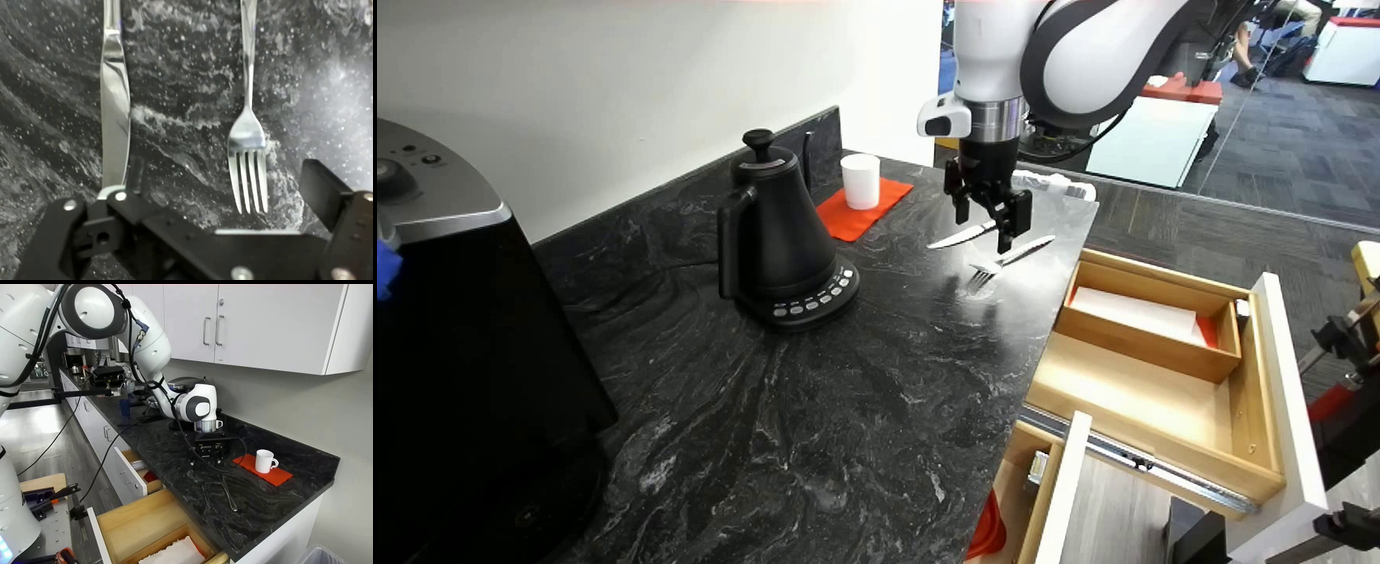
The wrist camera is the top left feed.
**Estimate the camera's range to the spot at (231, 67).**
19.8 centimetres

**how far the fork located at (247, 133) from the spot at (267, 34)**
6.8 centimetres

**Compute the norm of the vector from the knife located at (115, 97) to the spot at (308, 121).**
13.7 centimetres

